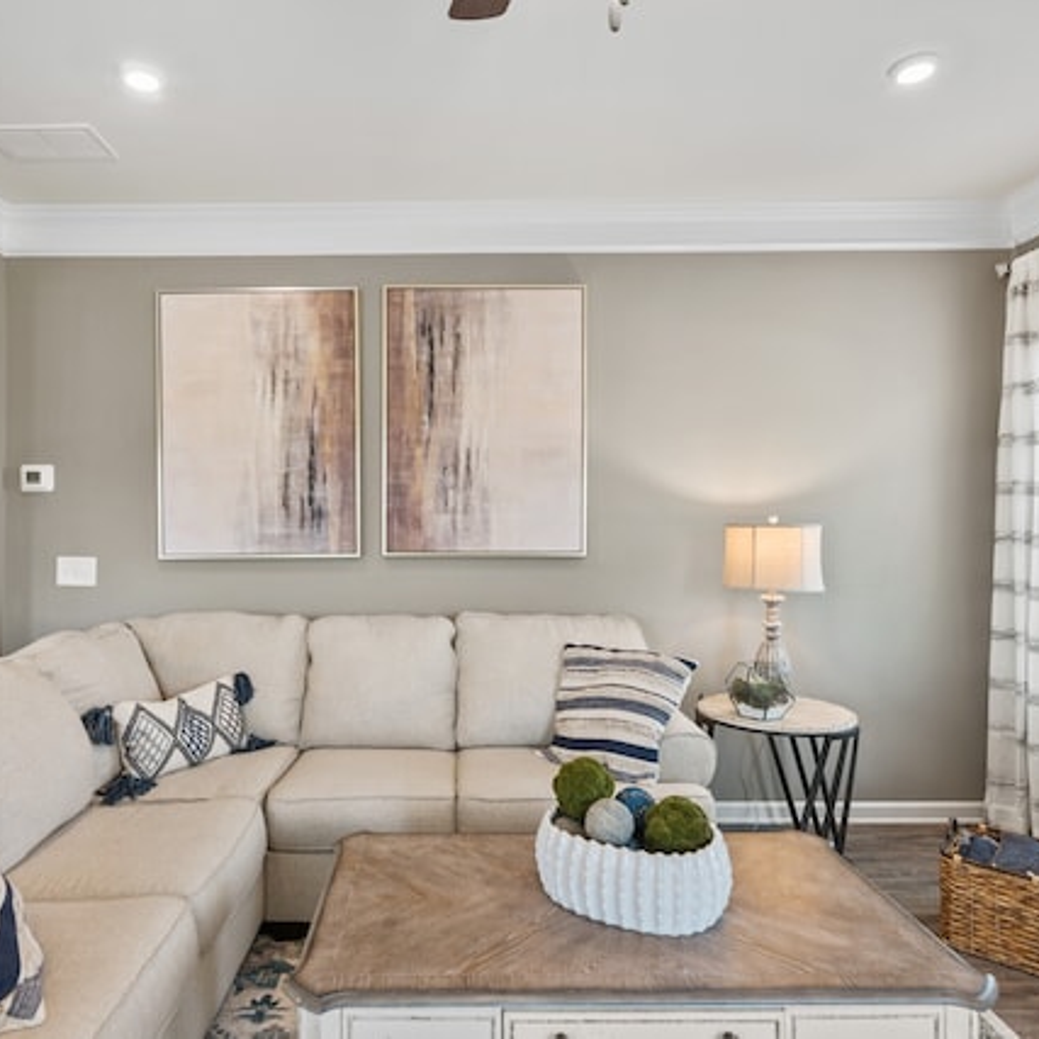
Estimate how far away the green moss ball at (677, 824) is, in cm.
158.6
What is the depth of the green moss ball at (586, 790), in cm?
171.7
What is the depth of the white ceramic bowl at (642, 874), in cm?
155.2
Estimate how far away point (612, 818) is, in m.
1.62
